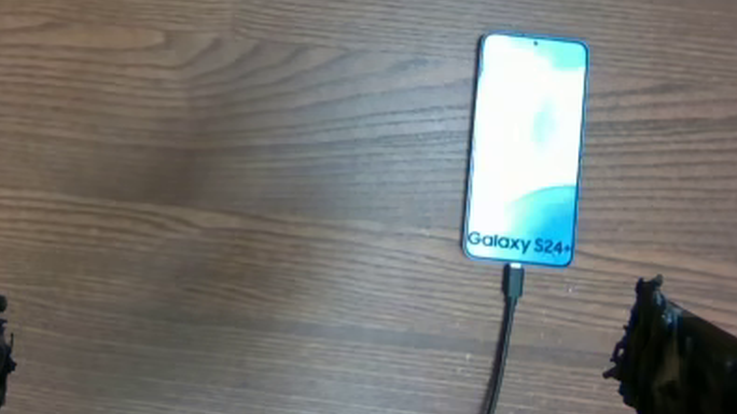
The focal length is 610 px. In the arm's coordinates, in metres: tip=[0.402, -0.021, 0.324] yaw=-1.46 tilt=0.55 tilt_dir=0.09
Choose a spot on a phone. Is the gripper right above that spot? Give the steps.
Phone: pixel (532, 66)
Going straight down, the gripper lands at: (287, 214)
Error right in the image ≈ 0.170 m
Error up in the image ≈ 0.104 m
Image right, in the arm's axes = (cos(yaw), sin(yaw)) = (cos(-1.46), sin(-1.46)) = (0.111, -0.994)
Image up, in the arm's axes = (-sin(yaw), cos(yaw)) = (0.994, 0.111)
Move = error right × image right + error up × image up = 0.170 × (0.111, -0.994) + 0.104 × (0.994, 0.111) = (0.122, -0.157) m
Target = tip + move = (0.402, -0.021) + (0.122, -0.157) = (0.524, -0.178) m
Length of the move = √(0.122² + (-0.157)²) = 0.199 m
Lined up (within 0.02 m)? 0.199 ≥ 0.02, so no
